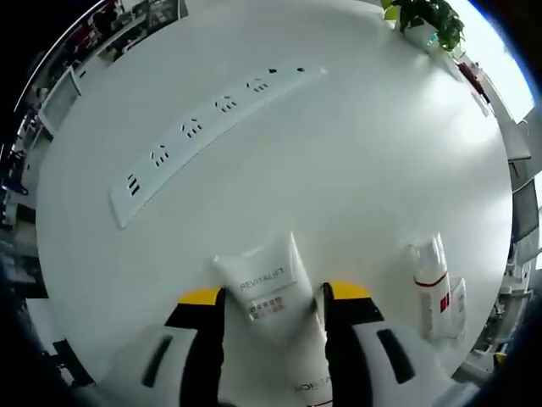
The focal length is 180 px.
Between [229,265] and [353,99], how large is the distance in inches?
8.15

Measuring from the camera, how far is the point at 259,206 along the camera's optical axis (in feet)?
0.441

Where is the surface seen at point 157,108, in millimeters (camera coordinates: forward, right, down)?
(163, -144, -118)

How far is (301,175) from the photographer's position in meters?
0.140

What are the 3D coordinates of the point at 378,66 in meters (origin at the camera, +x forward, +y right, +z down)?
(0.186, 0.167, -0.220)

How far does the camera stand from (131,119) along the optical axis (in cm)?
16.2

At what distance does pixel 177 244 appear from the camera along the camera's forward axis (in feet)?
0.418

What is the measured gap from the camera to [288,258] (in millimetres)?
125

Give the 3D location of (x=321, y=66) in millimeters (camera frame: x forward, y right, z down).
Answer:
(176, 61, -178)

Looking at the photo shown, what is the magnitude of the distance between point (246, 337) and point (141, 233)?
4.99 inches

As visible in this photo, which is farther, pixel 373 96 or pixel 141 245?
pixel 373 96

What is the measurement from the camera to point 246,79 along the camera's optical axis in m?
0.168

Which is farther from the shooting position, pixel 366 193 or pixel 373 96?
pixel 373 96

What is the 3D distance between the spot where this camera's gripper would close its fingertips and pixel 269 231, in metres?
0.030

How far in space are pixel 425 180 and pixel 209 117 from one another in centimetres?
23.6

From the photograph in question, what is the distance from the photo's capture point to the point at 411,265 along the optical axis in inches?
4.76

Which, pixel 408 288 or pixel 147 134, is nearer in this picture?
pixel 408 288

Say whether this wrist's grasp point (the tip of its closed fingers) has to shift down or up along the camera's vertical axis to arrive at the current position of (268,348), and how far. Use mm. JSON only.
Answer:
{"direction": "down", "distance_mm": 64}

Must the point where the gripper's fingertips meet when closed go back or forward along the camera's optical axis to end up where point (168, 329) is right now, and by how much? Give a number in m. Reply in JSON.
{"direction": "back", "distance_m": 0.068}

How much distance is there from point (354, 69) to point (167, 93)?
25.5cm

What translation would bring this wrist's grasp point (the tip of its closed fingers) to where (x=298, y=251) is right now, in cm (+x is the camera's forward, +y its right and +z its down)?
(0.2, 2.0, -1.6)

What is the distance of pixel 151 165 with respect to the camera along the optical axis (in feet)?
0.473

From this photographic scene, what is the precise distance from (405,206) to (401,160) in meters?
0.048

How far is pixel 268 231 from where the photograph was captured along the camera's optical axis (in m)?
0.130

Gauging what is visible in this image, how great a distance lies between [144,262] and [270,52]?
292 mm
